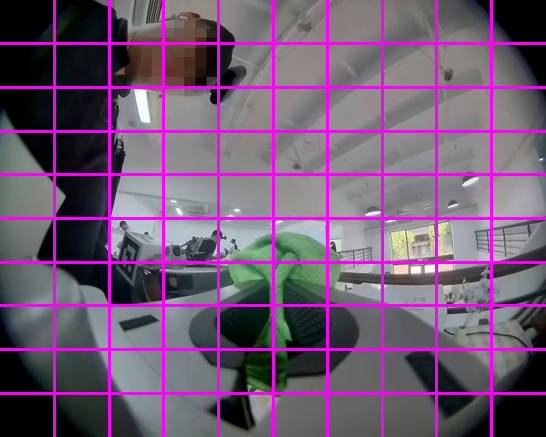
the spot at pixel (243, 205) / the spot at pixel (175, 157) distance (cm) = 193
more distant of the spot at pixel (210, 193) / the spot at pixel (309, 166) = spot at pixel (309, 166)
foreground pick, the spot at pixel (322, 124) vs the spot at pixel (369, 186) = spot at pixel (322, 124)
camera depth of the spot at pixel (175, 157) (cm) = 232
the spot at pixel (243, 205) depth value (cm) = 295
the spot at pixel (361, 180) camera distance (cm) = 361
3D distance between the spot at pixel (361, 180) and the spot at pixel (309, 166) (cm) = 179
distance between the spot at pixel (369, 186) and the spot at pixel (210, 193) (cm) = 481
